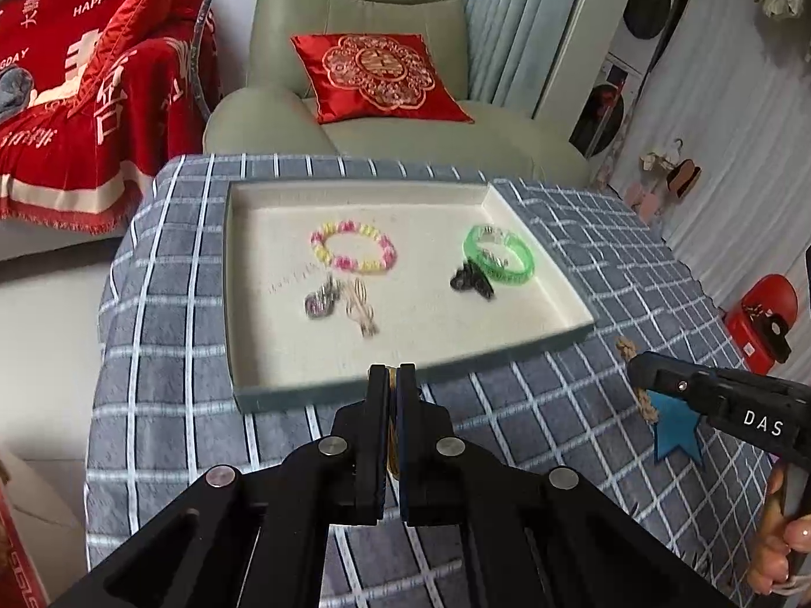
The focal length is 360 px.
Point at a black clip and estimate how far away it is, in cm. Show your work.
Position in the image: (472, 283)
Edges: (456, 269), (491, 298)
Apparent span = √((491 − 456)² + (298 − 269)²) = 45 px
Physical span ≈ 3.9 cm
Depth = focal length × physical span / apparent span = 360 × 3.9 / 45 = 31.2 cm
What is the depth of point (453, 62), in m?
1.114
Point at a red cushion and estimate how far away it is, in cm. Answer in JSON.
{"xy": [378, 76], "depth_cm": 80.7}
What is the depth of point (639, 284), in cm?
40.4
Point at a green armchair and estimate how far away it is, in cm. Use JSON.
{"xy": [361, 0], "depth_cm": 91.0}
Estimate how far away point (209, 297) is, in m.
0.246
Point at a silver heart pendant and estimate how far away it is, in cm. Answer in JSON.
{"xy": [320, 301], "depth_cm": 25.9}
